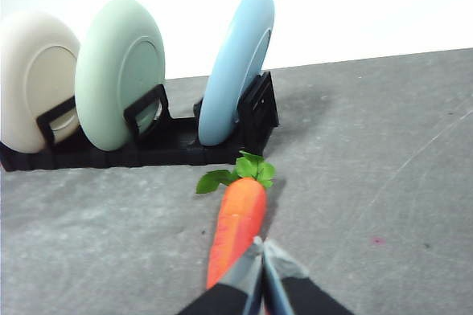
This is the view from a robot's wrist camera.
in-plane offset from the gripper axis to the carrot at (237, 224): left by 21 millimeters, down by 72 millimeters
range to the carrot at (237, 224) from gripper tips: 171 millimeters
